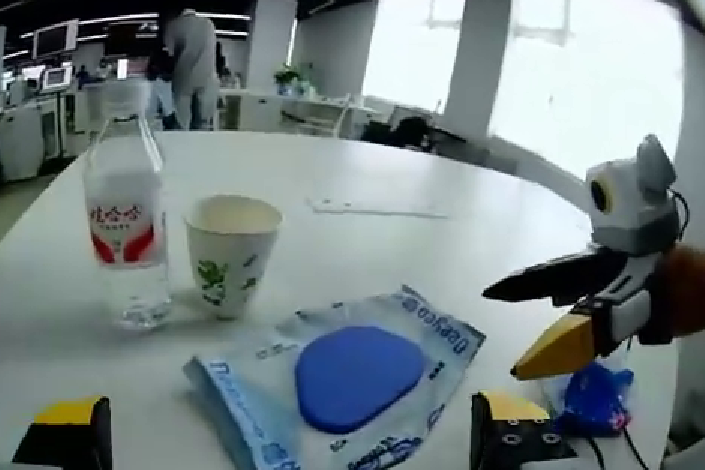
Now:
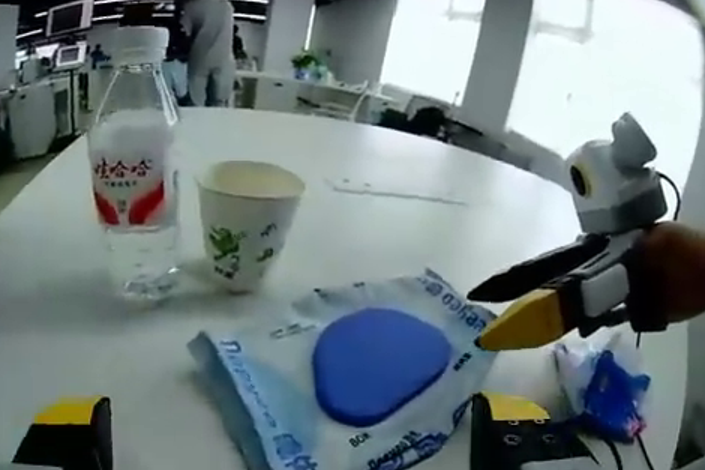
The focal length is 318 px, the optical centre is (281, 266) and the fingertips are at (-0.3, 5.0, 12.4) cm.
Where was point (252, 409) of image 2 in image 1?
[242, 422]
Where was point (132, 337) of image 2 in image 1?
[130, 361]
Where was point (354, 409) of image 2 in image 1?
[334, 418]
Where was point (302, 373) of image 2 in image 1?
[285, 388]
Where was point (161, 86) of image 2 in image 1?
[146, 136]
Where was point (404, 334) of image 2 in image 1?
[380, 348]
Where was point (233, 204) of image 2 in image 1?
[218, 241]
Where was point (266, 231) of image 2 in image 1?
[248, 263]
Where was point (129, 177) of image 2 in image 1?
[123, 221]
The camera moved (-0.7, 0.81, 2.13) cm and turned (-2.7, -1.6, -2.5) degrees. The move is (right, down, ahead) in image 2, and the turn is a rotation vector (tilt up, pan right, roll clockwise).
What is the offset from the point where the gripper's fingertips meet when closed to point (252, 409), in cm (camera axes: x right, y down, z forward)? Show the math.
Same point in image 1: (242, 422)
Lens distortion: too large to triangulate
Depth ≈ 14.4 cm
Right of the camera ≈ -1.4 cm
Down from the camera ≈ 6.9 cm
From the fingertips = (right, down, depth) - fingertips = (-1.4, 6.9, 14.4) - (-0.3, 5.0, 12.4) = (-1.1, 1.9, 2.0) cm
Between the fingers? no
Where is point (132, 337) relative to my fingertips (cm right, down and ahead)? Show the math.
Same point in image 1: (130, 361)
Lens distortion: too large to triangulate
Depth ≈ 18.6 cm
Right of the camera ≈ -9.6 cm
Down from the camera ≈ 4.5 cm
From the fingertips = (right, down, depth) - fingertips = (-9.6, 4.5, 18.6) - (-0.3, 5.0, 12.4) = (-9.3, -0.5, 6.2) cm
Between the fingers? no
